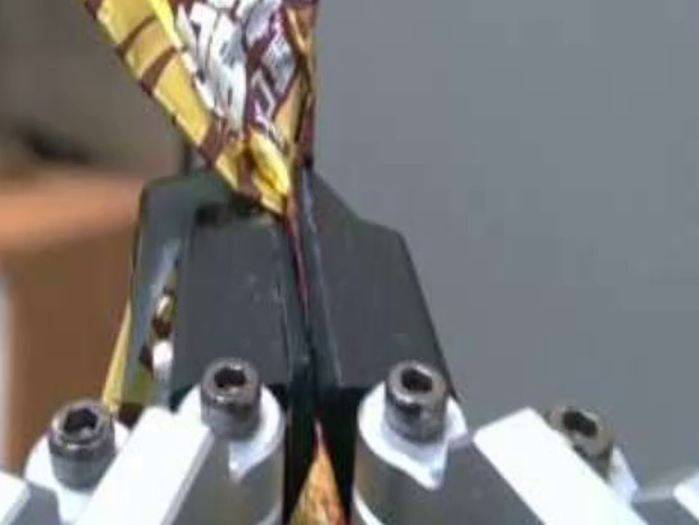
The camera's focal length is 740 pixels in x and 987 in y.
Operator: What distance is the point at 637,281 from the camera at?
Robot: 76.6cm
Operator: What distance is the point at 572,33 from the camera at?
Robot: 74.7cm
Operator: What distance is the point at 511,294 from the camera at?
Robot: 80.0cm
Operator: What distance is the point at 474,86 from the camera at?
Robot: 77.8cm
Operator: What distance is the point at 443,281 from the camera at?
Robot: 81.8cm
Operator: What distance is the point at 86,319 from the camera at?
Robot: 67.2cm
